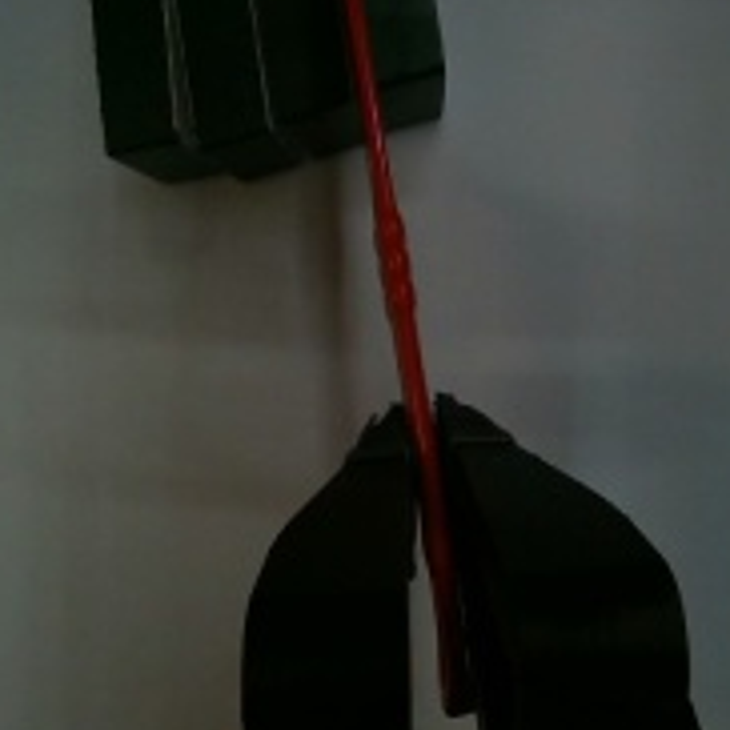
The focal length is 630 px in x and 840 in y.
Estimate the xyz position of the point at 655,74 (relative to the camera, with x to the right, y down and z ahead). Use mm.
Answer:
(84, -63, 175)

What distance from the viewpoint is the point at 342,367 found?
19.2 centimetres

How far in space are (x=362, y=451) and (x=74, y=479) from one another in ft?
0.44

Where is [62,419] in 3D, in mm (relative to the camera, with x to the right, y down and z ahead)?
(-97, 13, 206)

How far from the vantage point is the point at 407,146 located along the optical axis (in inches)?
7.32

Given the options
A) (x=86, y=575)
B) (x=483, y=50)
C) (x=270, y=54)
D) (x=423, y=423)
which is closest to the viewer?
(x=423, y=423)

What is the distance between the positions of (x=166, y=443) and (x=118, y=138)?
76mm

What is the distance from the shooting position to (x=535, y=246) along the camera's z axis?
0.18 meters

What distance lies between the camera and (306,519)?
91 millimetres

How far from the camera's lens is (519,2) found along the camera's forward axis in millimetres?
179

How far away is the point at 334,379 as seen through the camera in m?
0.19

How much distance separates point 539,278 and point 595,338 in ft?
0.07

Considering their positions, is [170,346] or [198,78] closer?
[198,78]

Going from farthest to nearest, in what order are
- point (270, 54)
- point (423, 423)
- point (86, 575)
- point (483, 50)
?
point (86, 575) → point (483, 50) → point (270, 54) → point (423, 423)

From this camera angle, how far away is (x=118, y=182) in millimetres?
200

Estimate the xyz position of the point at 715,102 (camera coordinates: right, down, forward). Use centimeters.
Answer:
(10.2, -5.7, 17.3)

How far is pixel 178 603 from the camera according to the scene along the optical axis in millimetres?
203

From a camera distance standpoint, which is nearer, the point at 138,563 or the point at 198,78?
the point at 198,78

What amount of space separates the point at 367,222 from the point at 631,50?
0.283 feet

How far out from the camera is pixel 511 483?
0.311 feet

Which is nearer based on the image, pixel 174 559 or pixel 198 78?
pixel 198 78

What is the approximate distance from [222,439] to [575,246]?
116 millimetres

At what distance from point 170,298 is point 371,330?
64 mm
